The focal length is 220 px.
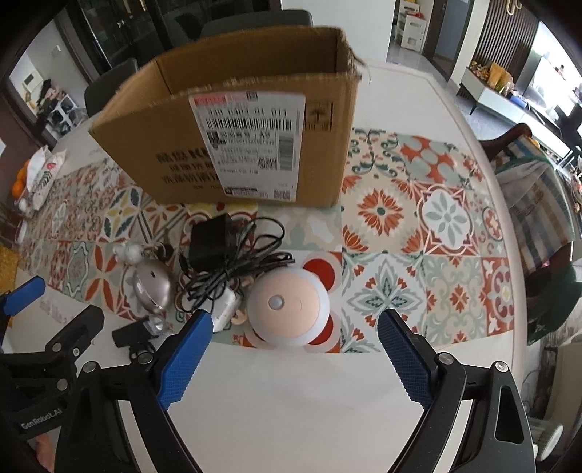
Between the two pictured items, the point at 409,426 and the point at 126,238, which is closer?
the point at 409,426

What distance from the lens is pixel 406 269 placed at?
0.211 meters

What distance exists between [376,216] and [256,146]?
0.148 meters

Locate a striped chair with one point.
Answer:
(534, 196)

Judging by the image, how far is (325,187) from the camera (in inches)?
7.72

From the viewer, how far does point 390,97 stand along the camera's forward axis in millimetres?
312

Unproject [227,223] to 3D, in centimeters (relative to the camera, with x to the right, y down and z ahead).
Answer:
(-6.5, -2.6, 21.1)

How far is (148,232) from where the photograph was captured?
24.7 cm

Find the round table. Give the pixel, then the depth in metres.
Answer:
(291,407), 0.174 metres

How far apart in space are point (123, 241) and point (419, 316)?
1.236 ft

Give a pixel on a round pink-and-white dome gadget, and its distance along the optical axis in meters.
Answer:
[289, 309], 0.174 meters

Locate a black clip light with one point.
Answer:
(136, 333)

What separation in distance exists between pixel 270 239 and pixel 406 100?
0.364 meters

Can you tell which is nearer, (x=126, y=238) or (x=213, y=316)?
(x=213, y=316)

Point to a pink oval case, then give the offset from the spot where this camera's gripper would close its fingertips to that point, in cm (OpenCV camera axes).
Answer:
(150, 287), offset (-14.7, 0.1, 6.3)

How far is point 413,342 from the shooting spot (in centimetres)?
7.8

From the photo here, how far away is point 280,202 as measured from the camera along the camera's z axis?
9.07 inches

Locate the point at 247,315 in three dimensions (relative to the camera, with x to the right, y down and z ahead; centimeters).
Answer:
(-4.2, 5.7, 19.1)

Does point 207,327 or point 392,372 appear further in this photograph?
point 392,372

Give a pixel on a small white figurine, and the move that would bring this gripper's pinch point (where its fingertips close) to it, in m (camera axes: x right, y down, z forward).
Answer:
(127, 252), offset (-0.198, -0.034, 0.082)

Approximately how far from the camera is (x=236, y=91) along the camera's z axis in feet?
0.340

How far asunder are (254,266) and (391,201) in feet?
0.552

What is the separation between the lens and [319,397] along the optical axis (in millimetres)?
177
